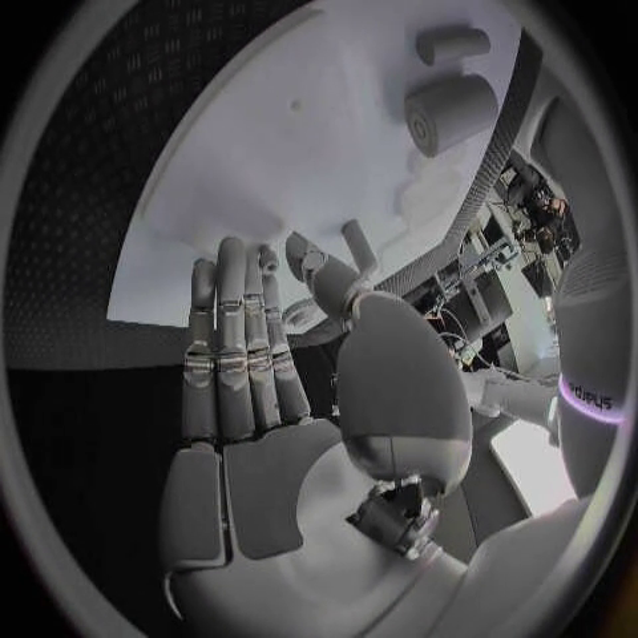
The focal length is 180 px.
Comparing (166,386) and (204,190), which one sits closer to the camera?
(204,190)

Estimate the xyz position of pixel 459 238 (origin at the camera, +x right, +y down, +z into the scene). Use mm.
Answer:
(411, -180, 389)

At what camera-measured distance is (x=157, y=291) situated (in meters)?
0.113

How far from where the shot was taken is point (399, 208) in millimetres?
166

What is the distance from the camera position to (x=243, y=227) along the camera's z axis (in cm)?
10.3

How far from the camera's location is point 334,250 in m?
0.178

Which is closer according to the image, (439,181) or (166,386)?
(439,181)

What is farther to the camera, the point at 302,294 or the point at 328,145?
the point at 302,294

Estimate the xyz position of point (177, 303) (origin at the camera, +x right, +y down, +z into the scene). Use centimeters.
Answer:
(-12.9, -1.1, 13.9)

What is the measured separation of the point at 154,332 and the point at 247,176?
19.1cm

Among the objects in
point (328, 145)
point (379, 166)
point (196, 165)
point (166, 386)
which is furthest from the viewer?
point (166, 386)

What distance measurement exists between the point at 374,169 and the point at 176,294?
0.182m

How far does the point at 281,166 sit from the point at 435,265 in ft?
2.007

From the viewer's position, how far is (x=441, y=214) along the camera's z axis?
0.712 feet

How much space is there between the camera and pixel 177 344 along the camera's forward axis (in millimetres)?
209

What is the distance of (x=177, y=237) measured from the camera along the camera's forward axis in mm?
82

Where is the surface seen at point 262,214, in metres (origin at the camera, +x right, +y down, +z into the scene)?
(-0.032, -0.052, 0.102)

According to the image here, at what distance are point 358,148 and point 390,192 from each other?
0.221 feet

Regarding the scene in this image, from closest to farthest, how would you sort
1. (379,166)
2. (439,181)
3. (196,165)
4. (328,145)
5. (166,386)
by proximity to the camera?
(196,165)
(328,145)
(379,166)
(439,181)
(166,386)

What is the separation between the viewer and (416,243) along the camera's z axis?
0.274m

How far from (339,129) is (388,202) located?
0.325ft

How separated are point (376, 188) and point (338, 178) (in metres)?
0.048

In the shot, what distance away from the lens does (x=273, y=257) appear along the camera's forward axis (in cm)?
12.0
